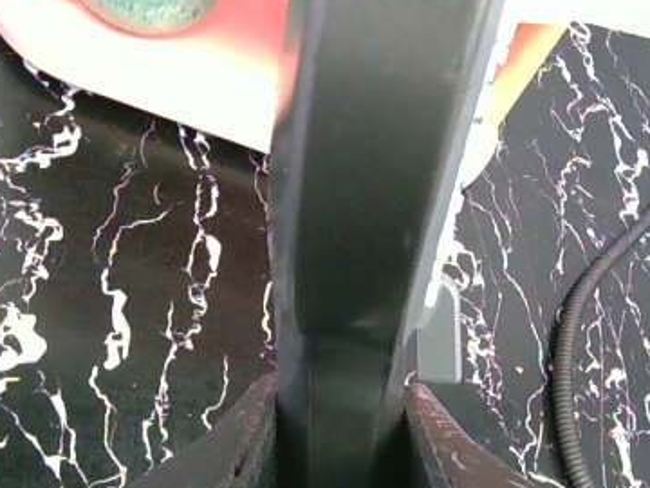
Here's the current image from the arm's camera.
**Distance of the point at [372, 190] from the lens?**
about 8.0 cm

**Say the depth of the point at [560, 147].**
about 63.3 cm

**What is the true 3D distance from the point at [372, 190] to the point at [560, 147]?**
about 59.6 cm

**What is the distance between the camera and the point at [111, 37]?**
about 50.7 cm

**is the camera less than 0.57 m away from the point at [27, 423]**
yes

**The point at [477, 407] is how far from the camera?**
about 45.9 cm

